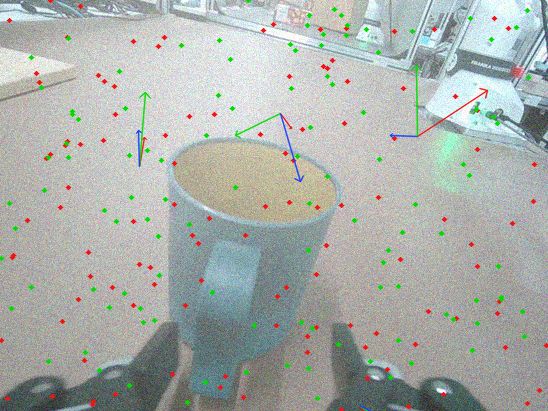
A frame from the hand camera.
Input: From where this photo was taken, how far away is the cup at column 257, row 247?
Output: 12.4 cm
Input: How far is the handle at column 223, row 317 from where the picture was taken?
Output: 11.1 cm
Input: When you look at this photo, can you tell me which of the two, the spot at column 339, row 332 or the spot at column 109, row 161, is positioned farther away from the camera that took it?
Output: The spot at column 109, row 161
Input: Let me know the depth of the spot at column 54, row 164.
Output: 29.1 cm
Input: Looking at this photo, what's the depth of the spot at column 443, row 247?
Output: 30.9 cm
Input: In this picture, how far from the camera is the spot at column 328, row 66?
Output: 106.7 cm
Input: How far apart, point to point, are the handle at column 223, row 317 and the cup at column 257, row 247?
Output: 2.7 cm
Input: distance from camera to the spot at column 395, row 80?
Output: 109.9 cm
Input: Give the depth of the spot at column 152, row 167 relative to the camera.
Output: 32.2 cm
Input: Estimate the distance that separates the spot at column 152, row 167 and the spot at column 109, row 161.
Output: 4.0 cm
